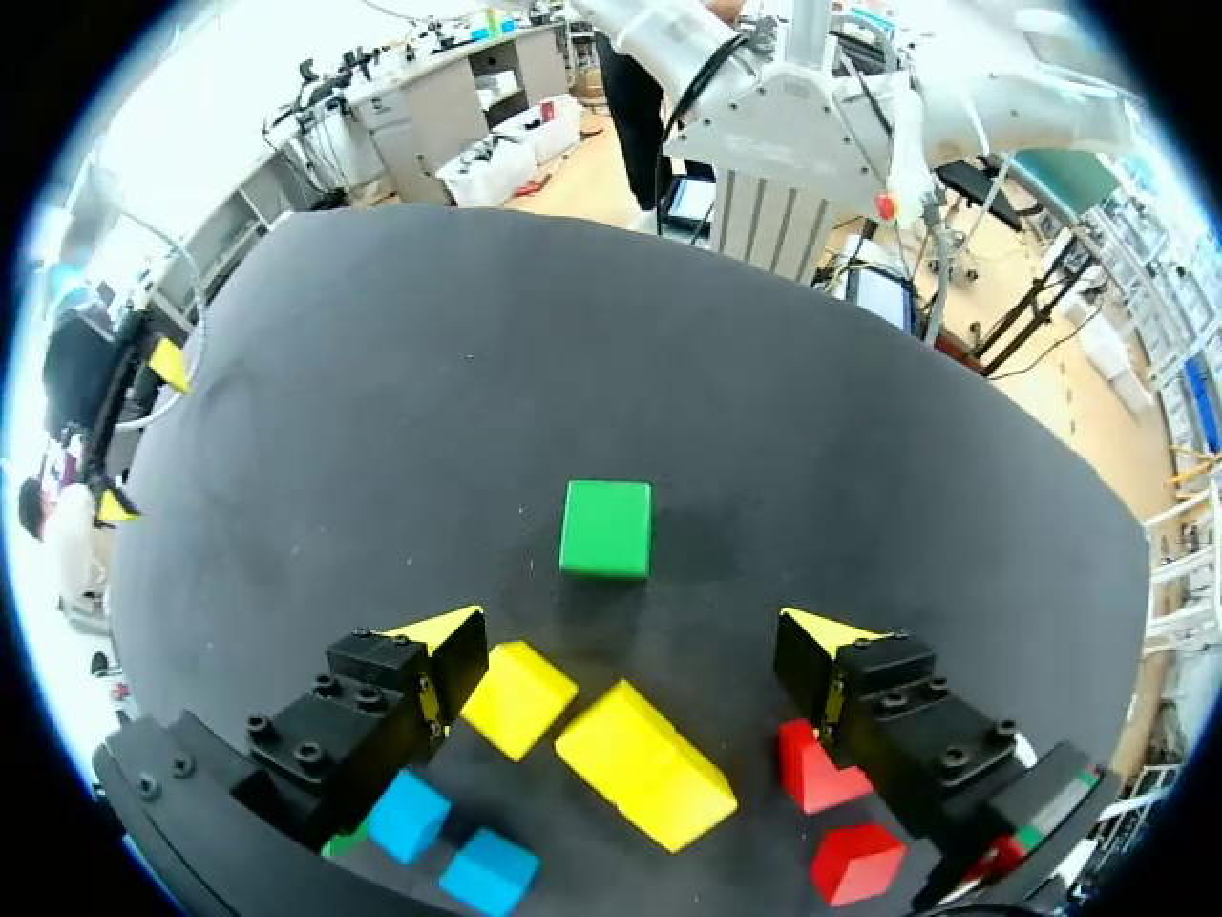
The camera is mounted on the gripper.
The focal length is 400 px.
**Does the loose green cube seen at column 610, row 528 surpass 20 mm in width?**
Yes

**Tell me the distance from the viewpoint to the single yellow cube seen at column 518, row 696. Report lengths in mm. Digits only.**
117

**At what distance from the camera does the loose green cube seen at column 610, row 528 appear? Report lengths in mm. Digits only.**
137

